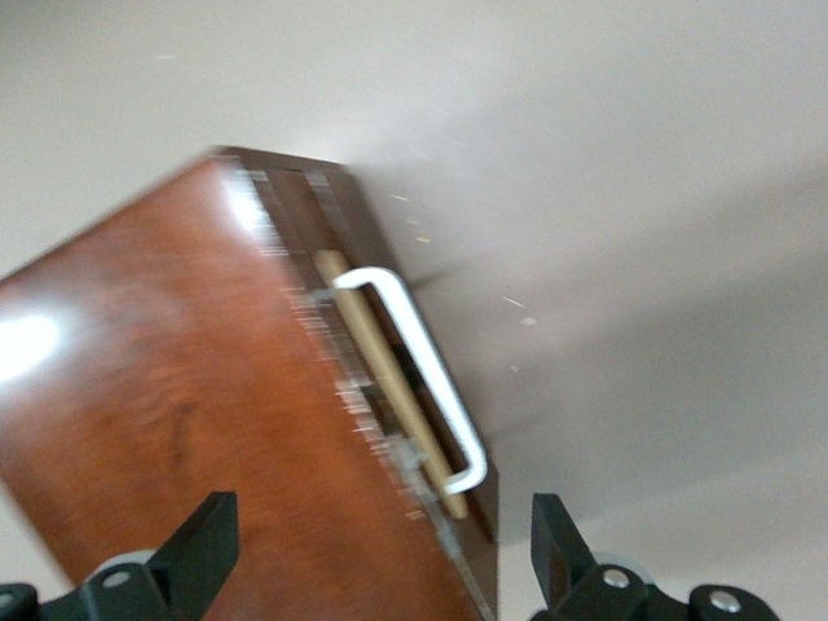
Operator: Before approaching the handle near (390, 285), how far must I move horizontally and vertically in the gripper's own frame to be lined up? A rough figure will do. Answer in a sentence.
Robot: Aligning the claw with the handle near (390, 285) in the gripper's own frame takes 0.01 m to the left and 0.07 m up.
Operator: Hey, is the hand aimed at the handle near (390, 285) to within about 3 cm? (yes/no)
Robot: no
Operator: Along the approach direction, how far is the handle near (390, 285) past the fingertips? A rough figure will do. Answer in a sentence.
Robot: The gripper's remaining advance to be level with the handle near (390, 285) is 0.18 m.
